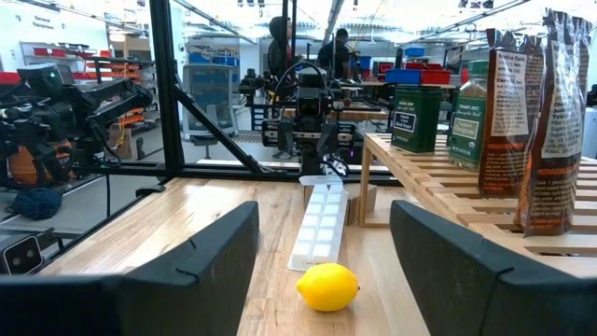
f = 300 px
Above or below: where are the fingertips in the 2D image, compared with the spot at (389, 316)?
above
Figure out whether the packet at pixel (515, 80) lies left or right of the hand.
right
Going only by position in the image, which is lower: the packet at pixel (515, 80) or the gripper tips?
the gripper tips
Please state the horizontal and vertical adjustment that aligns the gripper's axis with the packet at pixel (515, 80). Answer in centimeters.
right by 14.9 centimeters, up by 3.8 centimeters
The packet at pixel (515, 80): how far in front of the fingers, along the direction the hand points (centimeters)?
13.2 centimeters
